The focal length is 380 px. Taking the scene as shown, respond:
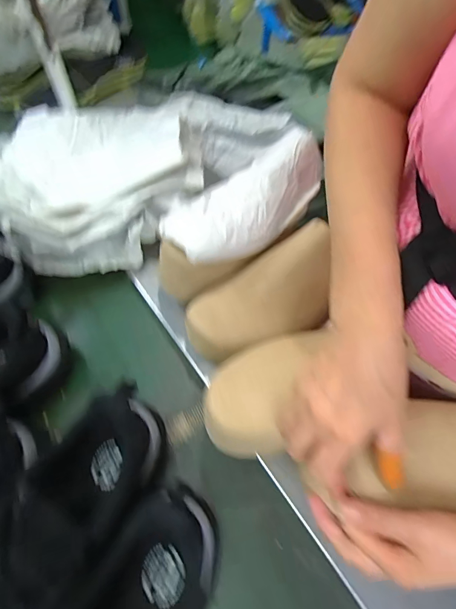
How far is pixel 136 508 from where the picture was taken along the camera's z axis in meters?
0.375

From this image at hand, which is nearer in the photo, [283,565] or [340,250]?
[340,250]

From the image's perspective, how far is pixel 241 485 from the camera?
42.8cm

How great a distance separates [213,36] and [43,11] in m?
1.858

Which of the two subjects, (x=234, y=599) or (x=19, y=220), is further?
(x=19, y=220)

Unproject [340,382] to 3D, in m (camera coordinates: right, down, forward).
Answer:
(0.081, 0.057, 0.273)

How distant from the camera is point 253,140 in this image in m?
0.888

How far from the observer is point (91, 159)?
0.675m

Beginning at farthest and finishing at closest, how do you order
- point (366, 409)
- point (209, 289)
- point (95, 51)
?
point (95, 51), point (209, 289), point (366, 409)

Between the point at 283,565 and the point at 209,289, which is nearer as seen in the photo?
the point at 283,565

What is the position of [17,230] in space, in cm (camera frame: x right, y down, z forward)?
(-28.4, -10.0, 51.0)

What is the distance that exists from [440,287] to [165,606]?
36.6 cm

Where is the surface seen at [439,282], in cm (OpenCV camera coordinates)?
(16.0, -1.7, 28.6)

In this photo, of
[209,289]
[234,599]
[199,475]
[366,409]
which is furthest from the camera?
[209,289]

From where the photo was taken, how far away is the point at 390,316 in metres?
0.275

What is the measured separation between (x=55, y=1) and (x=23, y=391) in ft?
2.556

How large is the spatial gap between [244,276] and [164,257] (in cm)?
10.8

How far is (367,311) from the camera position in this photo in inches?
10.90

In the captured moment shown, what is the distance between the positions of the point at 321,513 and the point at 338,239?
24.4 centimetres

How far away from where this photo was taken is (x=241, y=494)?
421 millimetres

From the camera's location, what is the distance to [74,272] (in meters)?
0.588

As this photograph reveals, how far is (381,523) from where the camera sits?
0.960 ft

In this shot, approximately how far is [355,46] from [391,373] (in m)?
0.241
